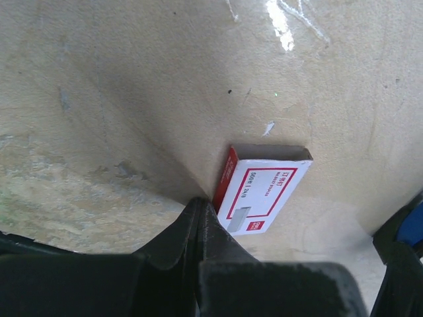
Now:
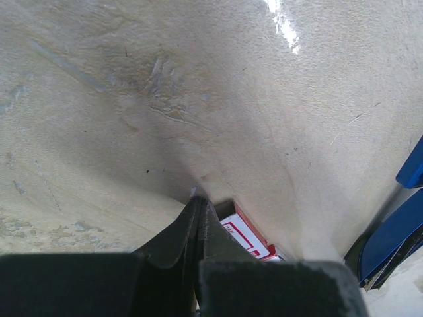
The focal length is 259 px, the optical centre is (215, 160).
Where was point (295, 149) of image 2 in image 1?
[397, 80]
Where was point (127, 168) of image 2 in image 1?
[206, 84]
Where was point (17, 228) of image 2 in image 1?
[45, 166]
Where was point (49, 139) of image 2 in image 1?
[124, 19]
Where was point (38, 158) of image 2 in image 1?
[100, 51]
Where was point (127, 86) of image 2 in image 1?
out of view
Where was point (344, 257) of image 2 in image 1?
[376, 233]
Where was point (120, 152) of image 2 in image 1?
[207, 56]
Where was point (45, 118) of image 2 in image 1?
out of view
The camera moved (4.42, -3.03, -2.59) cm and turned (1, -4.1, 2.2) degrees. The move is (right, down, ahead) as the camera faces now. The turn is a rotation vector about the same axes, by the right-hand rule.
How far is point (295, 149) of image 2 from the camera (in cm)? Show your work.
Match in image 1: (397, 80)
Lens distortion: small
Without the rotation = (397, 80) rotated by (-1, 4.1, -2.2) degrees = (422, 73)
Shift in x = 422 - 295 = 127 px
Pixels from centre = 422 - 215 = 207 px
Depth = (focal length * move right - pixels from centre * move ahead) / shift = (259 * 4.42 - 207 * (-2.59)) / 127 = (1144.78 - (-536.13)) / 127 = 1680.91 / 127 = 13.2 cm
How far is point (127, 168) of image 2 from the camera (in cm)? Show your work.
Match in image 1: (206, 84)
Lens distortion: small
Without the rotation = (206, 84) rotated by (-1, 4.1, -2.2) degrees = (222, 89)
Shift in x = 222 - 127 = 95 px
Pixels from centre = 222 - 215 = 7 px
Depth = (focal length * move right - pixels from centre * move ahead) / shift = (259 * 4.42 - 7 * (-2.59)) / 95 = (1144.78 - (-18.13)) / 95 = 1162.91 / 95 = 12.2 cm
